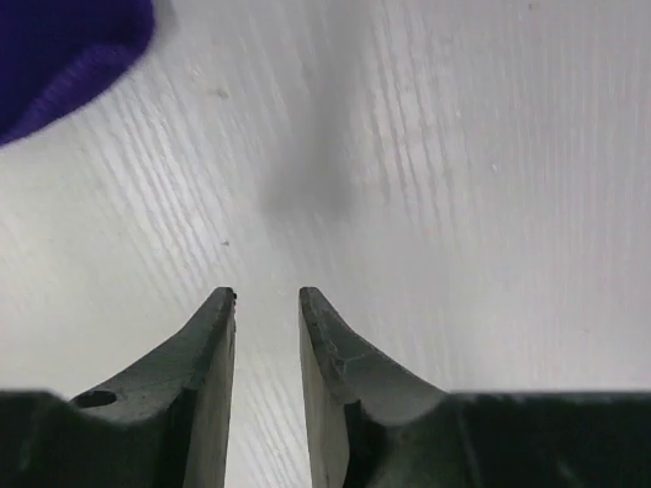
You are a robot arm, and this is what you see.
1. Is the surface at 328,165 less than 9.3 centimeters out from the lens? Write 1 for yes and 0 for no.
0
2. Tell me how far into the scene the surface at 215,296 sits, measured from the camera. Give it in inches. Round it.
It's about 5 inches away.
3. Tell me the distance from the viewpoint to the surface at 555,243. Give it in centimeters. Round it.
Roughly 18 centimeters from the viewpoint.
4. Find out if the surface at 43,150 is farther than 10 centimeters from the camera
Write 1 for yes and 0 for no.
1
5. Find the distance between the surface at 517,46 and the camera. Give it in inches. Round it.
Around 6 inches.
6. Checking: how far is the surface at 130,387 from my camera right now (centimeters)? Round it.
Approximately 8 centimeters.
